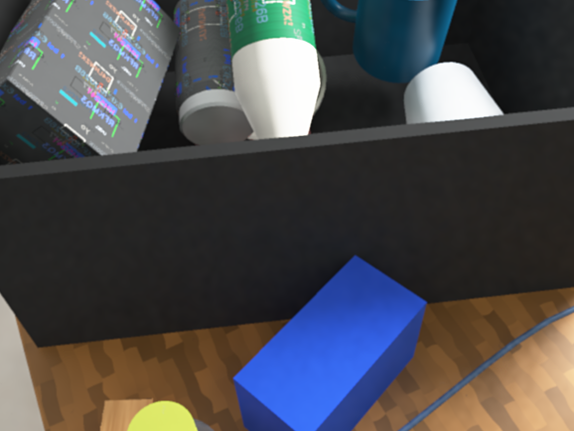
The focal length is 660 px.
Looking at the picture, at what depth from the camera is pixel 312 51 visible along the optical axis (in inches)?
17.89

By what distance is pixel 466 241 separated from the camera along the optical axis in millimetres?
417

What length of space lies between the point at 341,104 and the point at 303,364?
1.002ft

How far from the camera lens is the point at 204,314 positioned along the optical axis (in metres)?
0.450

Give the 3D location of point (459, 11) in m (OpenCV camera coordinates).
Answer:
(0.165, -0.195, 0.629)

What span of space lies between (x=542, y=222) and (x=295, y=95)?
0.178 meters

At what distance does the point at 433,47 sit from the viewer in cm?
50.8

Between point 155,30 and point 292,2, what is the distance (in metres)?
0.106

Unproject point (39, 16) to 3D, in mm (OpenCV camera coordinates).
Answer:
(-155, -125, 413)

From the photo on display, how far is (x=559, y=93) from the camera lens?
47.7 centimetres

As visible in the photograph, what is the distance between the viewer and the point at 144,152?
33.9 centimetres

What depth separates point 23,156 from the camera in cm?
40.1

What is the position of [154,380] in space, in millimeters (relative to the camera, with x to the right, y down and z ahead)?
(-89, 112, 441)

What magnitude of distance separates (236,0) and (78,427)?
0.305 m

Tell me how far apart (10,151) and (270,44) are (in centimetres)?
17.9

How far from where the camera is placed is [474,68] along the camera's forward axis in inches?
24.94

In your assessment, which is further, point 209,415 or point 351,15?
point 351,15

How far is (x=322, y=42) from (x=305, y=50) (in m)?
0.201

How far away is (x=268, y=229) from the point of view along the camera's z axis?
38.6 centimetres
